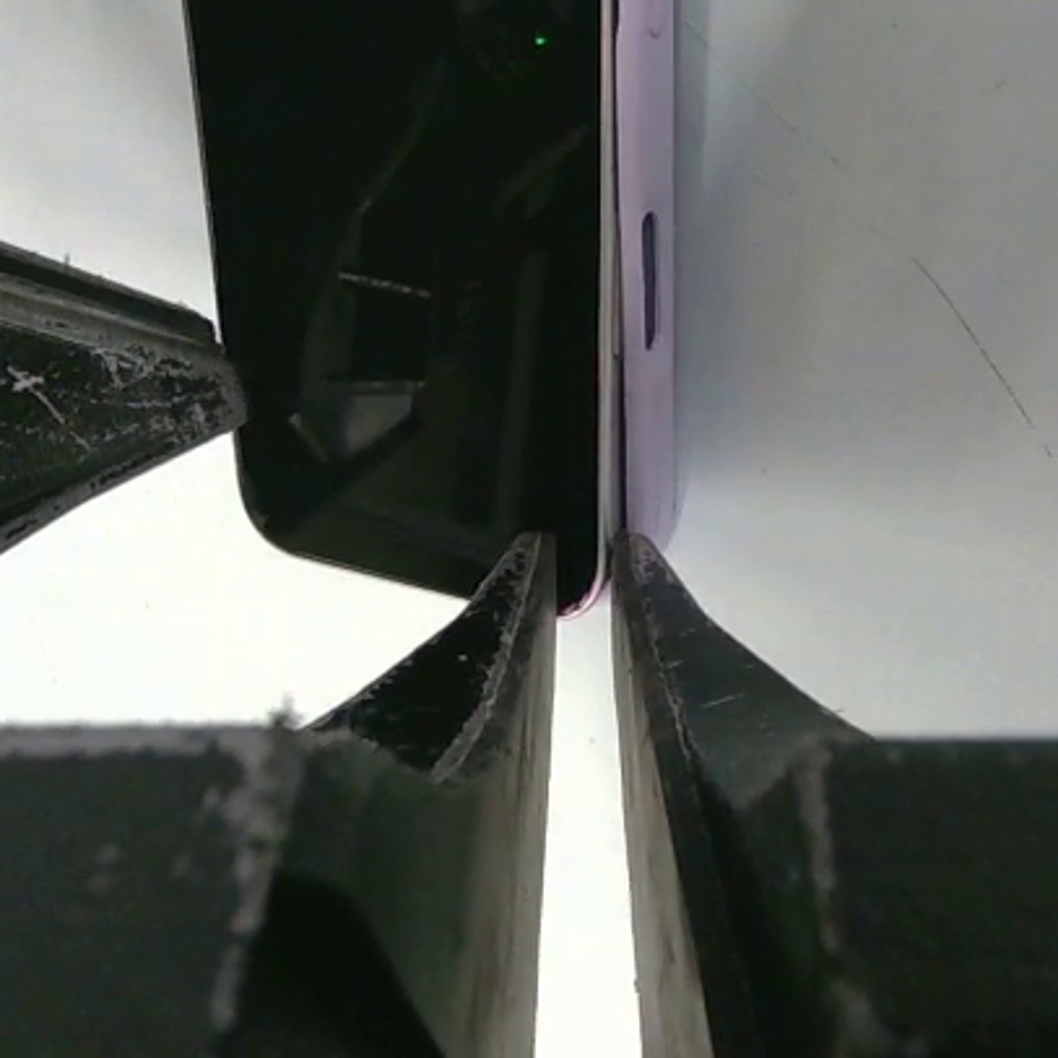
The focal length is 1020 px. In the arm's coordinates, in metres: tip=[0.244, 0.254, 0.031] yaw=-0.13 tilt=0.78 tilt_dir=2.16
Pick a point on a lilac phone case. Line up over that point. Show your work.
Lilac phone case: at (651, 32)
Where the gripper would land: (593, 550)
Offset right in the image ≈ 0.008 m
Offset up in the image ≈ 0.072 m
Image right, in the arm's axes = (cos(yaw), sin(yaw)) = (cos(-0.13), sin(-0.13)) = (0.992, -0.130)
Image up, in the arm's axes = (-sin(yaw), cos(yaw)) = (0.130, 0.992)
Move = offset right * image right + offset up * image up = 0.008 * (0.992, -0.130) + 0.072 * (0.130, 0.992) = (0.017, 0.070) m
New position = tip + move = (0.244, 0.254) + (0.017, 0.070) = (0.261, 0.324) m
Distance to move = sqrt(0.017^2 + 0.070^2) = 0.072 m
Already lined up (within 0.02 m)? 0.072 >= 0.02, so no
